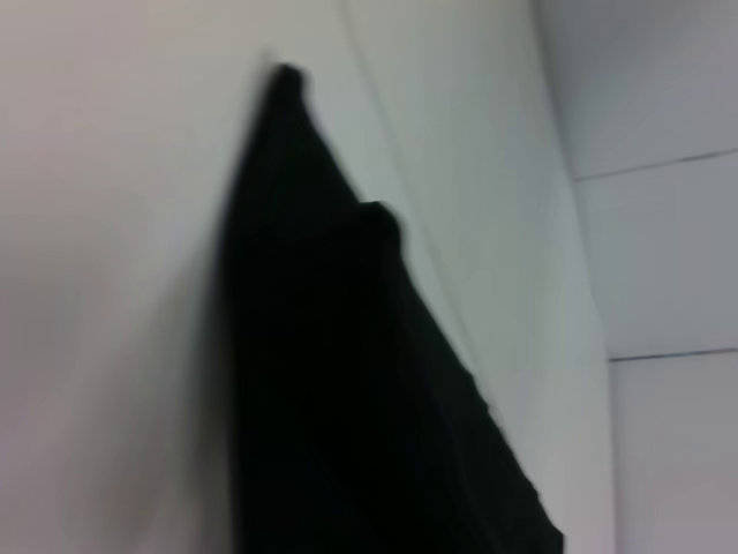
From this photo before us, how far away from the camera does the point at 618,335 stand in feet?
3.853

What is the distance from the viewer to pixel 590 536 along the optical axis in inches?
31.63

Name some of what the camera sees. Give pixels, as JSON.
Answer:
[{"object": "black cloth", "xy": [347, 394]}]

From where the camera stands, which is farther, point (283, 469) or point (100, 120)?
point (283, 469)

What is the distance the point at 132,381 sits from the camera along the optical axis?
0.568 ft

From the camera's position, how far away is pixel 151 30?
196 millimetres

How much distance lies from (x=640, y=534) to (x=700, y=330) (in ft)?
1.126

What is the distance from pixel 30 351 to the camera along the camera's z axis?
0.147 meters

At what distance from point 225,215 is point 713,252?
979 millimetres

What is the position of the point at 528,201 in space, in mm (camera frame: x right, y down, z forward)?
(165, -79, 693)

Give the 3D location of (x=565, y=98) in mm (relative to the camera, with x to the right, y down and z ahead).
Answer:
(264, -236, 913)

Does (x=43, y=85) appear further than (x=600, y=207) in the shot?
No

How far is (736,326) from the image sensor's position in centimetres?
111.0

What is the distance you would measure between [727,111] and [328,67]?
2.485ft

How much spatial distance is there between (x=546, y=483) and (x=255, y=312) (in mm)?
464

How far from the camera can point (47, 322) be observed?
152mm

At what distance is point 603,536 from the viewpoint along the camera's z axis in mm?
889

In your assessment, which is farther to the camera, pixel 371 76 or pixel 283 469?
pixel 371 76
